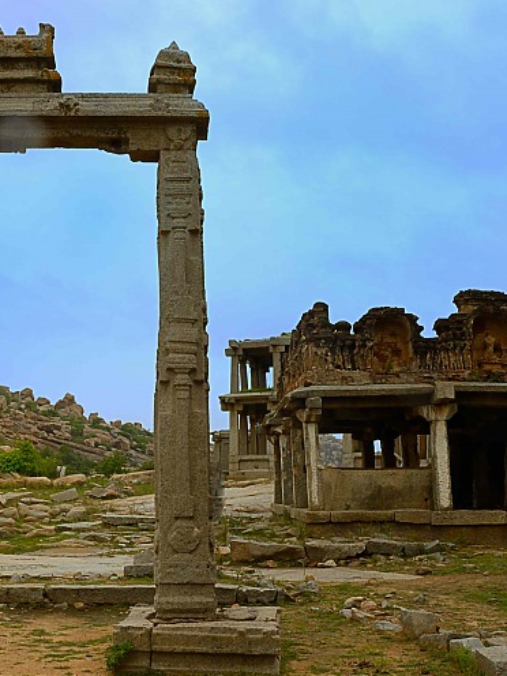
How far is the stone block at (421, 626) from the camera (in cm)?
765.6
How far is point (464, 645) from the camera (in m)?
6.773
